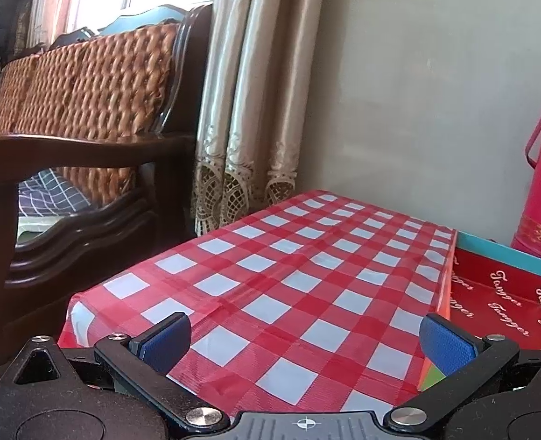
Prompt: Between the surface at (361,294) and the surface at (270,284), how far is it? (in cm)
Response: 9.0

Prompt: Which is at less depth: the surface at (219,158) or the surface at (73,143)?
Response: surface at (73,143)

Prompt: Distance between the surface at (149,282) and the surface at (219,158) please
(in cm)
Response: 41.0

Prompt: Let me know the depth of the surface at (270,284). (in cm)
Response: 32.6

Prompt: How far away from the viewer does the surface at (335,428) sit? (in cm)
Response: 5.6

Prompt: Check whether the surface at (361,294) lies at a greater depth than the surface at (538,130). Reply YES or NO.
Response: NO

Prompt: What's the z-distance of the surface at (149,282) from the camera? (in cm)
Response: 29.8

